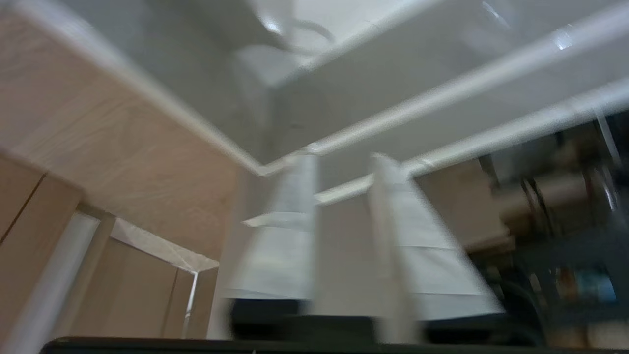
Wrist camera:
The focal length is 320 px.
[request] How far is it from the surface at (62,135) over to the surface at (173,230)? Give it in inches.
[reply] Around 26.0 in.
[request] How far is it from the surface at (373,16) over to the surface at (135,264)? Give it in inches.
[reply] Around 69.1 in.
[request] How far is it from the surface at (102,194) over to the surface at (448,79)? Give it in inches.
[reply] Around 58.4 in.
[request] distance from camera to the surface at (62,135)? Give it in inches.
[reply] Somewhere near 42.6 in.
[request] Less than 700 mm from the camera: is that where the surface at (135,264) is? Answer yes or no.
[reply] No
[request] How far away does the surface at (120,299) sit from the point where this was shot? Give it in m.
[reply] Close to 1.562 m.
